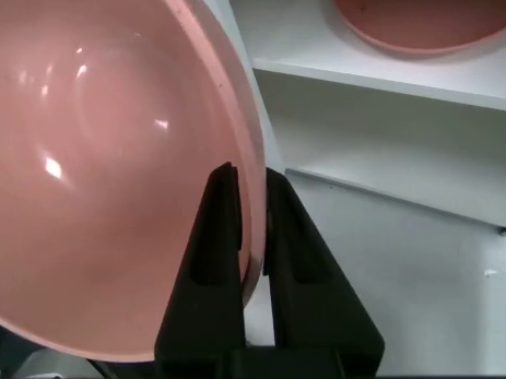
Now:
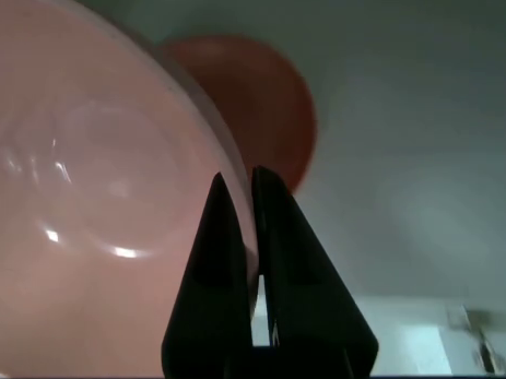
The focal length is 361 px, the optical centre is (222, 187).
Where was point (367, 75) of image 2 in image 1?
out of view
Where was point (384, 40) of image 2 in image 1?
out of view
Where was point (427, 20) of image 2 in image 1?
out of view
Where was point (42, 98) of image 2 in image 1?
out of view
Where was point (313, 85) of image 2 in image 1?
out of view
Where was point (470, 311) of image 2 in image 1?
out of view
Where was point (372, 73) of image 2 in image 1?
out of view
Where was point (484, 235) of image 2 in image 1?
out of view
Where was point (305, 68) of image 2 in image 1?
out of view
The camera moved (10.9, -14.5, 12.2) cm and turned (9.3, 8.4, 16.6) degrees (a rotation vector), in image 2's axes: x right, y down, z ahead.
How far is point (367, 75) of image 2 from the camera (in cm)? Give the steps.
Match in image 1: out of view, so can't triangulate
Depth by eye ~ 22.0 cm
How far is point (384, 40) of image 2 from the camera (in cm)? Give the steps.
Match in image 1: out of view, so can't triangulate
Depth by eye ~ 22.5 cm
